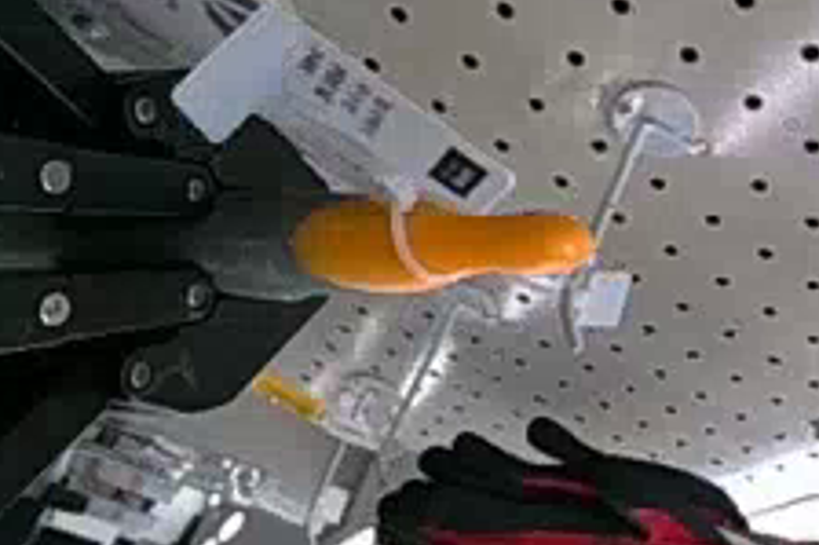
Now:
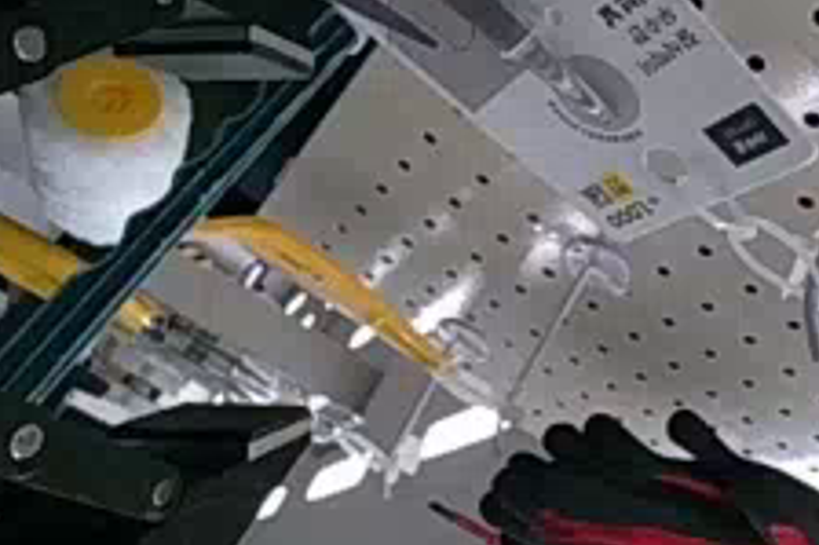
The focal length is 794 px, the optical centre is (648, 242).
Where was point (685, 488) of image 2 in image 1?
[558, 489]
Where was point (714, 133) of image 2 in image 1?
[436, 175]
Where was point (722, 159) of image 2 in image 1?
[448, 194]
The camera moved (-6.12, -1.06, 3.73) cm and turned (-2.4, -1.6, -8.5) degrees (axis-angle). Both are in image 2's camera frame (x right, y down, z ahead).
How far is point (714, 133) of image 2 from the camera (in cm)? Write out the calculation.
Match in image 1: (436, 175)
Lens distortion: small
Without the rotation = (436, 175) rotated by (2.4, 1.6, 8.5) degrees = (473, 113)
Parallax in x = 473 - 714 = -241 px
Pixels from centre = 473 - 648 = -175 px
Depth = (focal length × move right - pixels from centre × move ahead) / parallax = (794 × (-6.12) - (-175) × 3.73) / (-241) = (-4859.28 - (-652.75)) / (-241) = -4206.53 / (-241) = 17.5 cm
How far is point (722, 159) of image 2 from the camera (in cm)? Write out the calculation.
Match in image 1: (448, 194)
Lens distortion: small
Without the rotation = (448, 194) rotated by (2.4, 1.6, 8.5) degrees = (482, 134)
Parallax in x = 482 - 722 = -240 px
Pixels from centre = 482 - 648 = -166 px
Depth = (focal length × move right - pixels from centre × move ahead) / parallax = (794 × (-6.12) - (-166) × 3.73) / (-240) = (-4859.28 - (-619.18)) / (-240) = -4240.1 / (-240) = 17.7 cm
